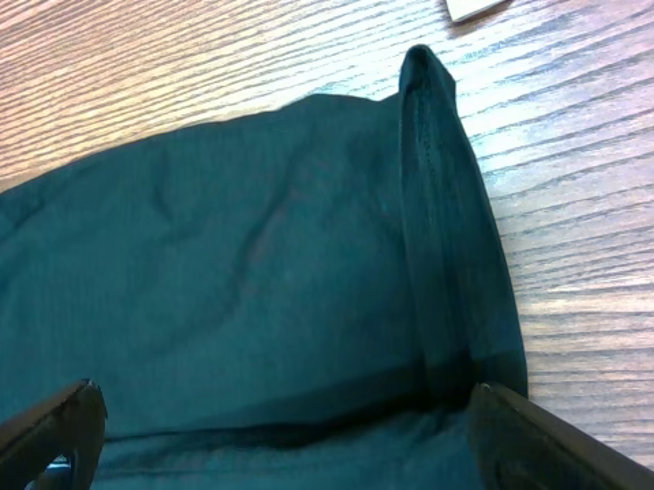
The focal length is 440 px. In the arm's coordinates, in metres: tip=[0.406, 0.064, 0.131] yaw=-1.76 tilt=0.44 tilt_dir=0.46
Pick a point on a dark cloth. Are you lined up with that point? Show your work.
Dark cloth: at (244, 270)
Going straight down, the gripper lands at: (359, 290)
Error right in the picture ≈ -0.063 m
Error up in the picture ≈ 0.007 m
Picture right, in the arm's axes = (cos(yaw), sin(yaw)) = (cos(-1.76), sin(-1.76)) = (-0.188, -0.982)
Picture up, in the arm's axes = (-sin(yaw), cos(yaw)) = (0.982, -0.188)
Move = error right × picture right + error up × picture up = -0.063 × (-0.188, -0.982) + 0.007 × (0.982, -0.188) = (0.019, 0.061) m
Goal = tip + move = (0.406, 0.064) + (0.019, 0.061) = (0.425, 0.125) m
Length of the move = √(0.019² + 0.061²) = 0.064 m
Lined up (within 0.02 m)? 0.064 ≥ 0.02, so no
